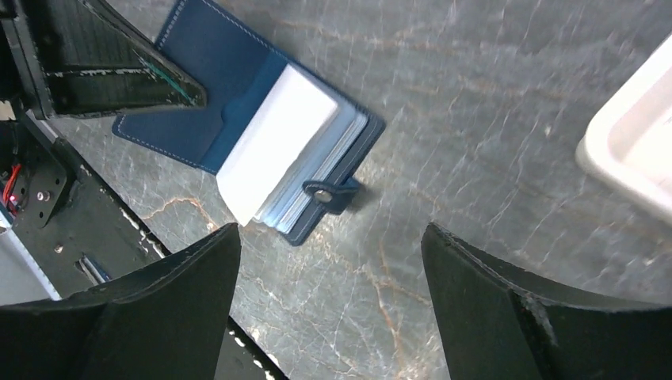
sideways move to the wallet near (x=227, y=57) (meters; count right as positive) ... -0.066
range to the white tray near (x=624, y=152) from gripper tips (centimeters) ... 15.0
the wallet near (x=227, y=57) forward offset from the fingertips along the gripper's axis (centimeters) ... 12.0
